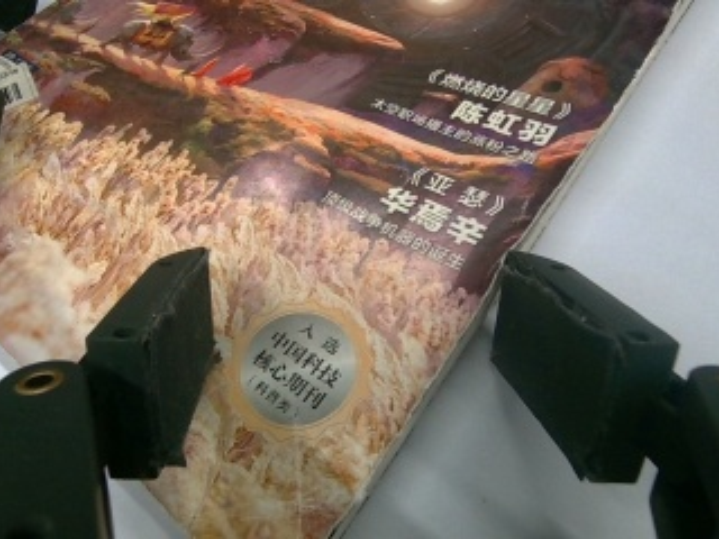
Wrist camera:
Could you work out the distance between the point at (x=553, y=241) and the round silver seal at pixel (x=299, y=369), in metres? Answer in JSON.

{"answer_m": 0.069}

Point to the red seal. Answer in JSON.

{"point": null}

